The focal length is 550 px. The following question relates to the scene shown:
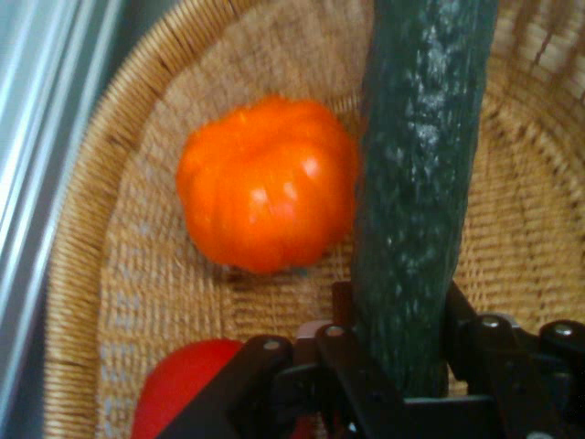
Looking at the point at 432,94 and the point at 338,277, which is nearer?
the point at 432,94

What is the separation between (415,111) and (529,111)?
5.27 inches

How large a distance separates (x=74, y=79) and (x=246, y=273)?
0.983 ft

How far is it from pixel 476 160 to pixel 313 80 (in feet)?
0.294

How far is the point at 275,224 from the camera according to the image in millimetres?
211

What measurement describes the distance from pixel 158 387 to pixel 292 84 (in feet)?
0.518

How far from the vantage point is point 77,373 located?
0.731 ft

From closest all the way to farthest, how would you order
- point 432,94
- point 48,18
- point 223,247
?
point 432,94 < point 223,247 < point 48,18

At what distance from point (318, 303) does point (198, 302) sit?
61mm

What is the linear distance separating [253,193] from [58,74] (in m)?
0.335

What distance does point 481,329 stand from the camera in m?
0.132

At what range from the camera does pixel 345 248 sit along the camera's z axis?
0.851 feet

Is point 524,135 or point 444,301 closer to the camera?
point 444,301

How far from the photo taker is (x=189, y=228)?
0.226 metres

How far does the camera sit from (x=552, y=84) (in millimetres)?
241

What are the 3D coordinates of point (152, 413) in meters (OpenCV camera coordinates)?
(-0.051, 0.071, 0.203)

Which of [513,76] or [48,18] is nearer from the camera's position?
[513,76]

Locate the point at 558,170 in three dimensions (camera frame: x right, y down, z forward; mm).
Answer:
(114, -21, 240)

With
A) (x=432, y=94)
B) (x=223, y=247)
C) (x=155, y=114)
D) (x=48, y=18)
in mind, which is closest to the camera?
(x=432, y=94)

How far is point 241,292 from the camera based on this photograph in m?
0.272

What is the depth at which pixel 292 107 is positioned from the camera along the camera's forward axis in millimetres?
234

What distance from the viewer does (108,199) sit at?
248 millimetres

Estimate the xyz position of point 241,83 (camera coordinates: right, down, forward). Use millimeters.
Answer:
(-25, -67, 274)
